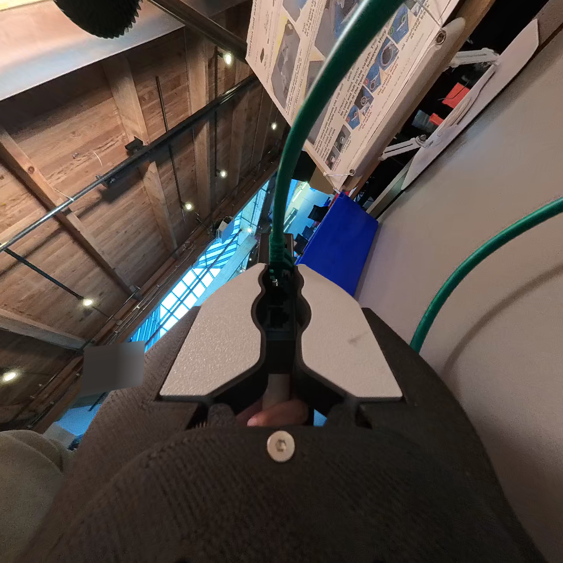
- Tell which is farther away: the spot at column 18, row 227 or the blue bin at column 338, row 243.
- the spot at column 18, row 227
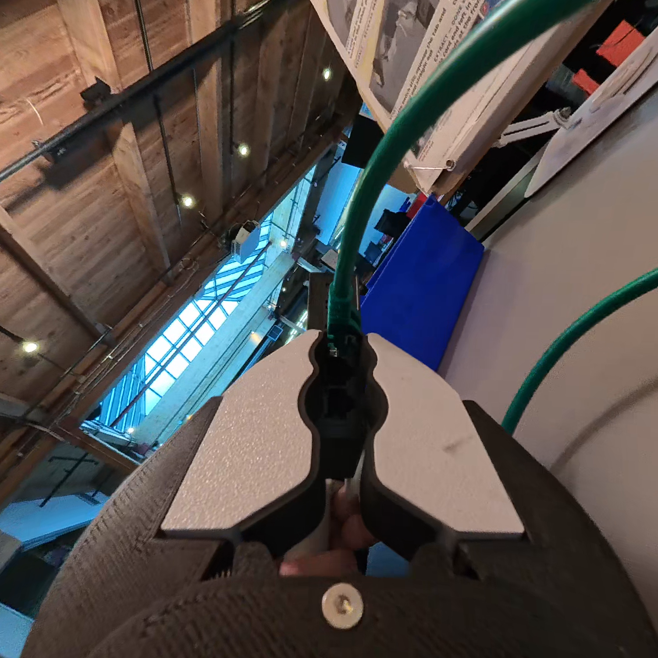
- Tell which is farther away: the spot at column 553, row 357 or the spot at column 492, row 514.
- the spot at column 553, row 357
